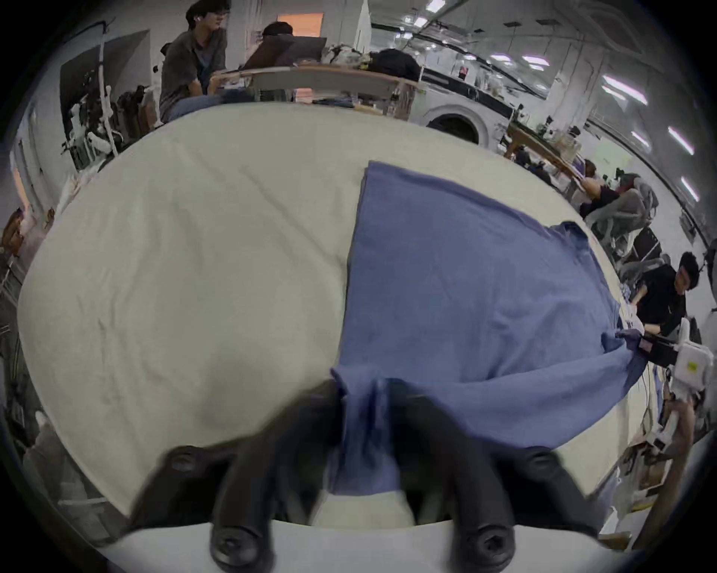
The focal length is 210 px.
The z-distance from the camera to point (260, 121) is 41cm.
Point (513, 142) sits 89cm from the camera.
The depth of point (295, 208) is 22cm.
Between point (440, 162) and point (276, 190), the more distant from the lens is point (440, 162).
